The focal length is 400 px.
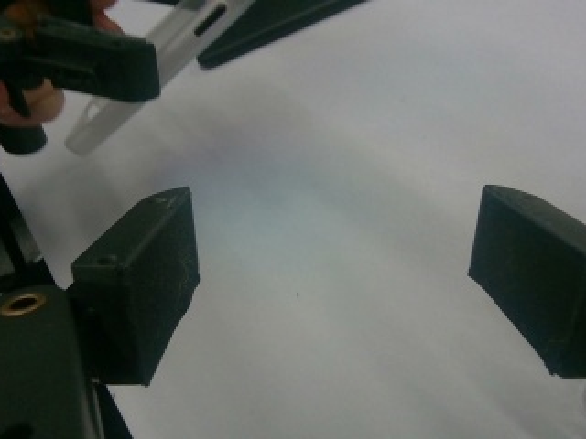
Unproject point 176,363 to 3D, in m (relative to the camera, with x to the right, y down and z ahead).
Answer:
(-0.064, 0.079, 0.220)

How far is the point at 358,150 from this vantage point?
9.55 inches

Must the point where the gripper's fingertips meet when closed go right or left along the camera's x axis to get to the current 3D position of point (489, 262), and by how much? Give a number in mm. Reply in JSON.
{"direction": "right", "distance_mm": 34}

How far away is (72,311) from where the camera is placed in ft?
0.225

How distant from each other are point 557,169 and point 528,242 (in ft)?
0.476

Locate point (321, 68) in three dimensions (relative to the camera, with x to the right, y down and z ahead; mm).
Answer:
(21, -110, 289)

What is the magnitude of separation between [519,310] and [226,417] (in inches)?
6.28

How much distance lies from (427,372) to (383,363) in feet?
0.064

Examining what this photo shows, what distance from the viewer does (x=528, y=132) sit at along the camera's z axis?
0.684ft

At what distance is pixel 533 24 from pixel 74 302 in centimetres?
28.7

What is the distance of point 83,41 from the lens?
13.9 centimetres

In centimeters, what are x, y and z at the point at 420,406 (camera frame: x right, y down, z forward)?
(5.5, 8.0, 16.8)

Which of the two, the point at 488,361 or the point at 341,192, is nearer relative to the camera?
the point at 488,361

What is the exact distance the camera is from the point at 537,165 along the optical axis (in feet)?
0.650

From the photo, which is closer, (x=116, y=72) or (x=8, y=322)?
(x=8, y=322)

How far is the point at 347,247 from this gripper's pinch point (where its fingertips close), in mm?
105

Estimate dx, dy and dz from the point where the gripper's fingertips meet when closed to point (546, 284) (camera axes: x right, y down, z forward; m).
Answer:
(0.036, 0.006, -0.038)

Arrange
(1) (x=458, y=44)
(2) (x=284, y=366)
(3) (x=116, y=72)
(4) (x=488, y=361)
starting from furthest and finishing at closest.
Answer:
1. (1) (x=458, y=44)
2. (2) (x=284, y=366)
3. (4) (x=488, y=361)
4. (3) (x=116, y=72)

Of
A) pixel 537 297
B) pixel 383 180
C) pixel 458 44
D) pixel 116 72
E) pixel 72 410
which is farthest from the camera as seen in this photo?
pixel 458 44

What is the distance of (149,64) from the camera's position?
0.146 metres

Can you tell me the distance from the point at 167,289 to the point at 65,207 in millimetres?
280

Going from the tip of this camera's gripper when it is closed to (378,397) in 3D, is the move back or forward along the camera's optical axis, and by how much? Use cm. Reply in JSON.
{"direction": "forward", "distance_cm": 6.4}

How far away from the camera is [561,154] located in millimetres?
196

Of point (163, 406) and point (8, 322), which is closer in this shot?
point (8, 322)

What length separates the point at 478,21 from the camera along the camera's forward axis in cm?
25.8

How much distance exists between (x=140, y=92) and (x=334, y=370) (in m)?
0.147

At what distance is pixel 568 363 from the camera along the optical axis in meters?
0.071
